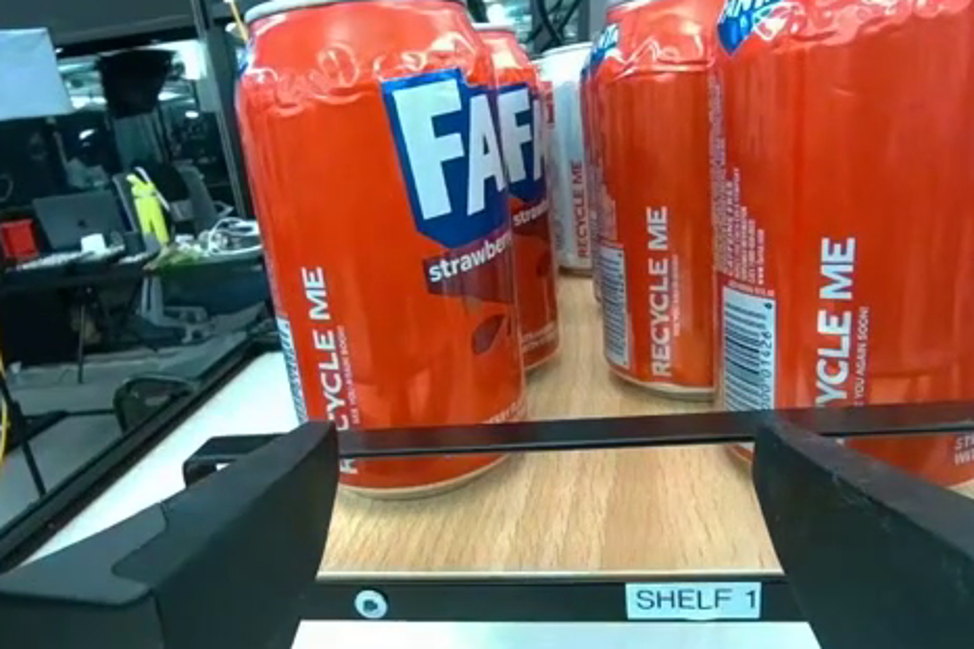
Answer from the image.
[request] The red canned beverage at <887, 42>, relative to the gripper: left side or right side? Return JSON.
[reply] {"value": "right"}
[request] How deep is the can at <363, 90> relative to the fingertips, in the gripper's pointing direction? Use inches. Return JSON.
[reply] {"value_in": 2.2}
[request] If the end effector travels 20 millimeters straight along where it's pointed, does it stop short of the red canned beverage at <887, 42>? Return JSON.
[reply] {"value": true}
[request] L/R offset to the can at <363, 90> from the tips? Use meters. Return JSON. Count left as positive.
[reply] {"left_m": 0.035}
